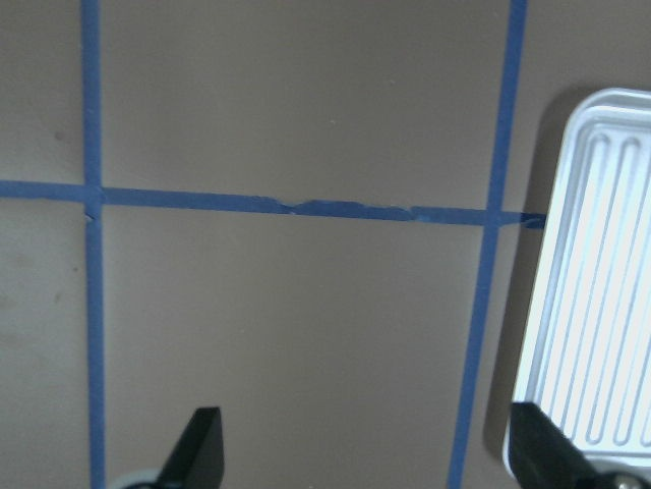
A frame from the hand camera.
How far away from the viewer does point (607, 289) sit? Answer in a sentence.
The depth is 303mm.

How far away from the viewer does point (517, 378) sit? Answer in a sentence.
The depth is 310mm.

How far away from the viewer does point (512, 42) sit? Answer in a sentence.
The depth is 271mm.

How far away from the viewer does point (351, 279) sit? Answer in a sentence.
The depth is 294mm.

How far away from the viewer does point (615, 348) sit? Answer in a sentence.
The depth is 311mm.

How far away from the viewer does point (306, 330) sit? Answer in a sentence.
The depth is 300mm.

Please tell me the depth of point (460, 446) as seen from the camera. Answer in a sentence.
It's 321mm away.

